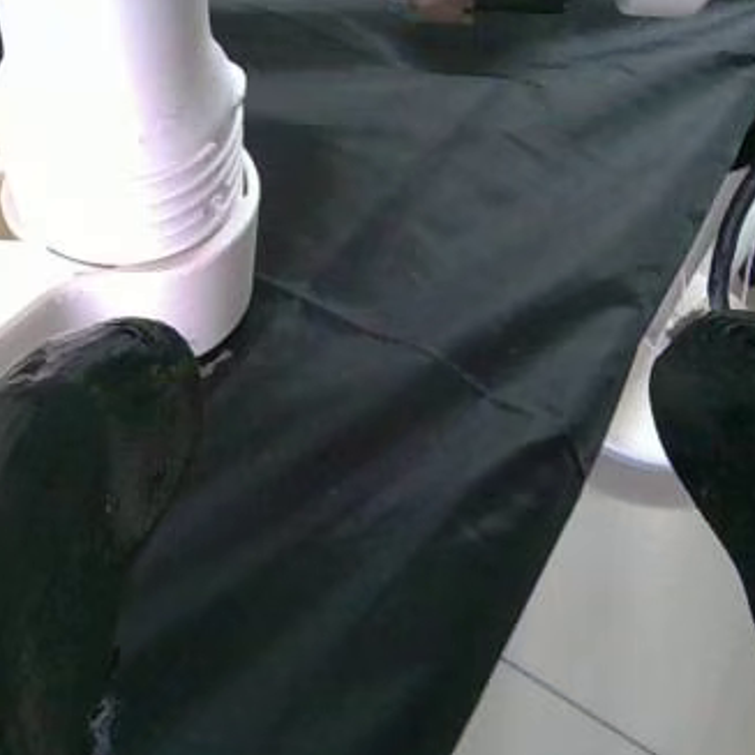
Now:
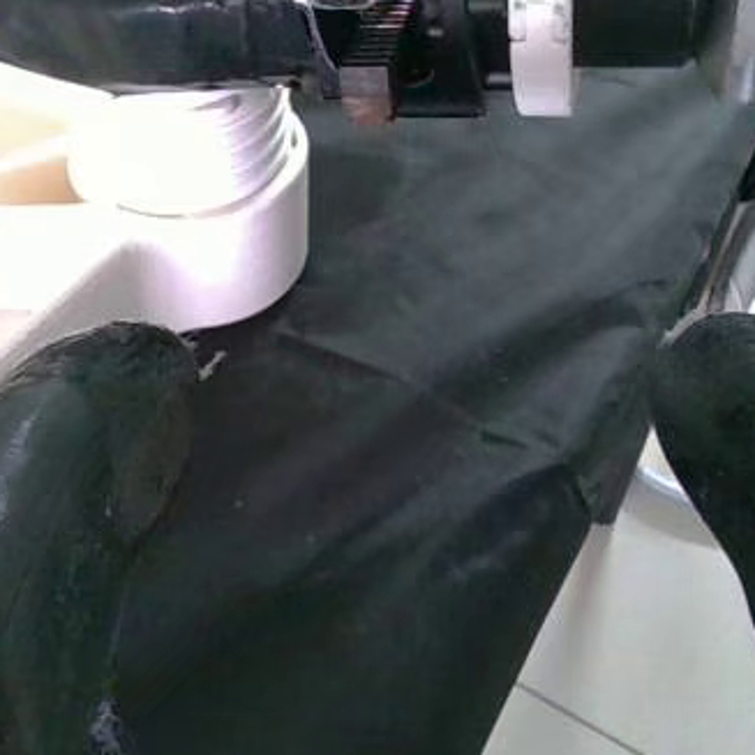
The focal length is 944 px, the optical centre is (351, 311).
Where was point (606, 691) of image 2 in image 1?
[530, 637]
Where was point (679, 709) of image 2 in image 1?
[598, 656]
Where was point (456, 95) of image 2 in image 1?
moved
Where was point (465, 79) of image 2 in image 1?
moved
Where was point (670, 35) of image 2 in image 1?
moved
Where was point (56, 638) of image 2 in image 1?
on the gripper
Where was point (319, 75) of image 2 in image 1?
moved
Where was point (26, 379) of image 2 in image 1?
on the gripper
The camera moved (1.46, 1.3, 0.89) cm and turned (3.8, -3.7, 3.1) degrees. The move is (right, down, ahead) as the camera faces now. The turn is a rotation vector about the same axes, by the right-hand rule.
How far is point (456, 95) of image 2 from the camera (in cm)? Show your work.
Match in image 1: it moved, so can't triangulate
Depth ≈ 15.8 cm
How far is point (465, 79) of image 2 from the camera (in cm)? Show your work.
Match in image 1: it moved, so can't triangulate
Depth ≈ 15.5 cm
